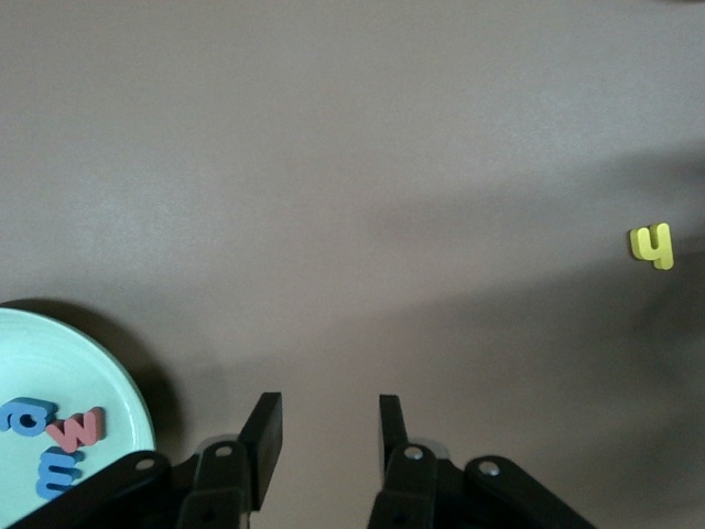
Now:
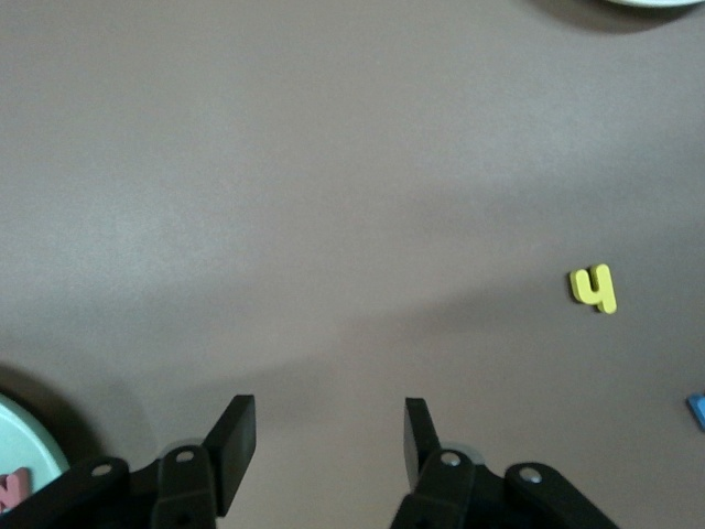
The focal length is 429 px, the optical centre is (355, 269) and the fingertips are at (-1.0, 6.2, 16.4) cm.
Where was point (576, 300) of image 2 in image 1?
[634, 257]
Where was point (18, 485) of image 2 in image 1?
[94, 422]
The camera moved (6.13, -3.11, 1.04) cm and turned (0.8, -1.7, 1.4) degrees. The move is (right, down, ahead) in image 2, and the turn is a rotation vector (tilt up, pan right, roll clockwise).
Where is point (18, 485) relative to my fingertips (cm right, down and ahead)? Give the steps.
In image 1: (94, 422)
Lens distortion: small
Corrected for the turn = (94, 422) rotated by (-0.8, 1.7, -1.4) degrees = (114, 432)
Parallax in x = 114 - 18 = 96 px
Pixels from centre = 114 - 355 = -241 px
Depth = (focal length * move right - pixels from centre * move ahead) / parallax = (429 * 6.13 - (-241) * 1.04) / 96 = (2629.77 - (-250.64)) / 96 = 2880.41 / 96 = 30.0 cm
Right of the camera ~ -23.8 cm
Down from the camera ~ 15.3 cm
Offset = (right, down, depth) - fingertips = (-23.8, 15.3, 30.0) - (-1.0, 6.2, 16.4) = (-22.8, 9.1, 13.6) cm
Is that point where the fingertips would close? no
